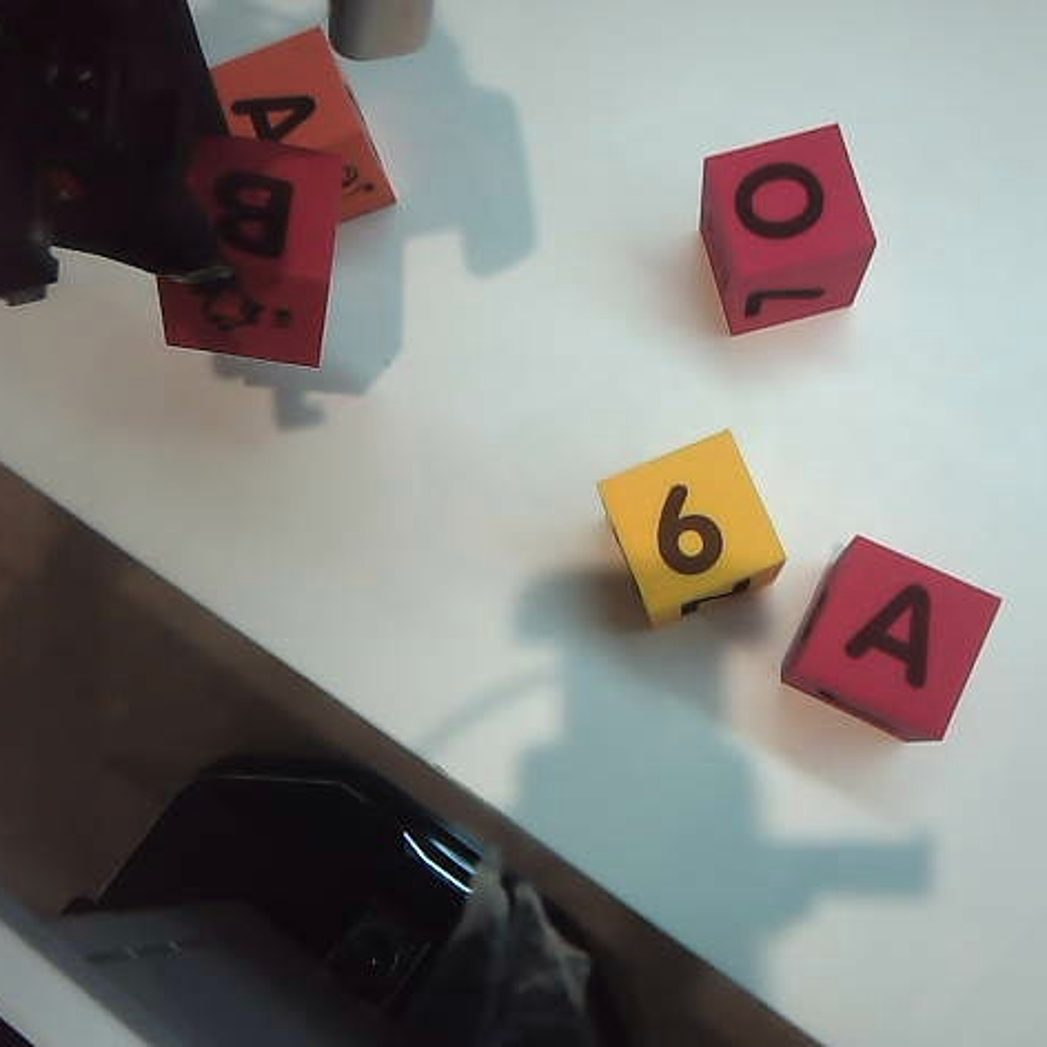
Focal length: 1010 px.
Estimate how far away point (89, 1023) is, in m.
0.372
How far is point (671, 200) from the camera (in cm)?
42.3
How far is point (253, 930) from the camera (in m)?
0.920
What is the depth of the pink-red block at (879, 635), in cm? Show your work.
Real size ≈ 5.3 cm
Endpoints: (812, 605), (967, 675)
Apparent size = √((967 − 812)² + (675 − 605)²) = 170 px
Distance = focal length × real size / apparent size = 1010 × 5.3 / 170 = 31.5 cm
